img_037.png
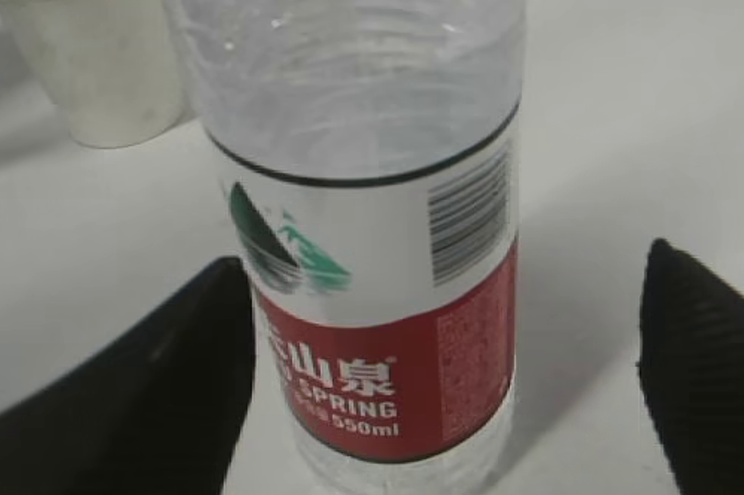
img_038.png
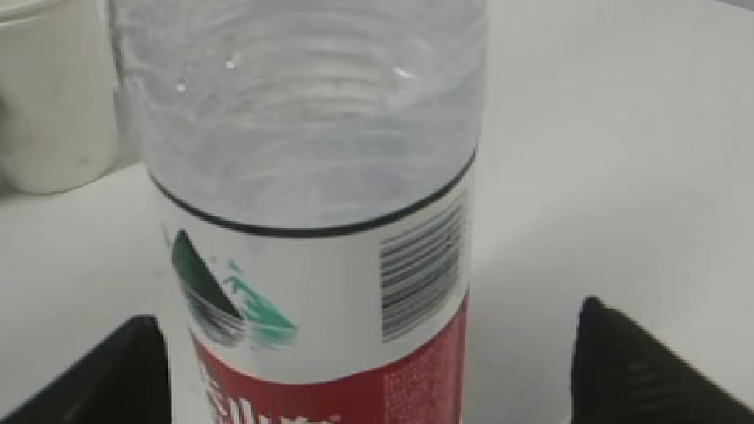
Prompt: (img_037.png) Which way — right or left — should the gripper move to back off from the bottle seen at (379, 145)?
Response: Right

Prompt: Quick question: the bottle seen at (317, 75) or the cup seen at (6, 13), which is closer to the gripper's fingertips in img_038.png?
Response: The bottle

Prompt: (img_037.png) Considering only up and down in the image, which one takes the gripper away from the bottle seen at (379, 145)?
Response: Down

